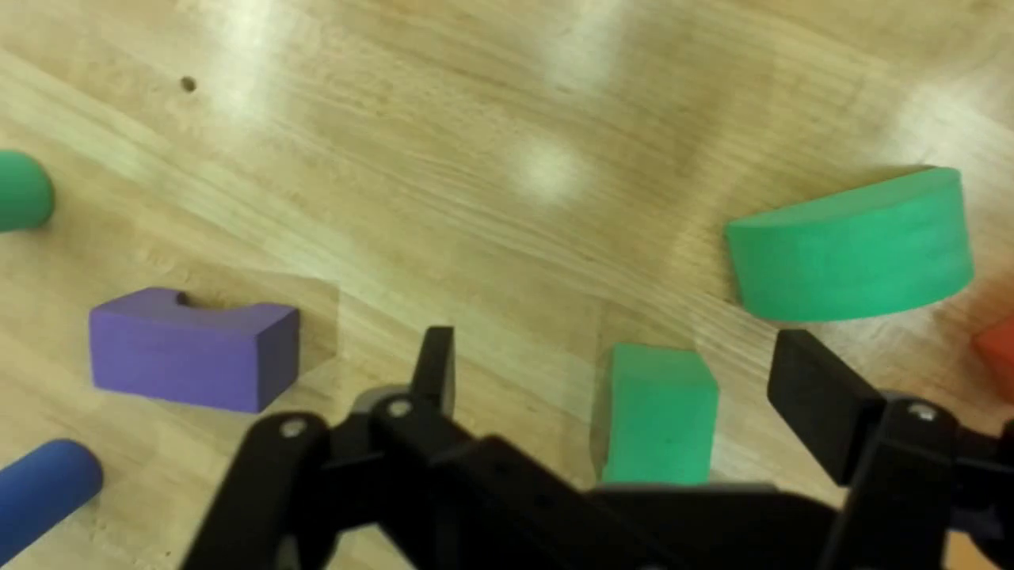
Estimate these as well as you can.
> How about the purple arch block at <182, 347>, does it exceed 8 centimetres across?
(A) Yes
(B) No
B
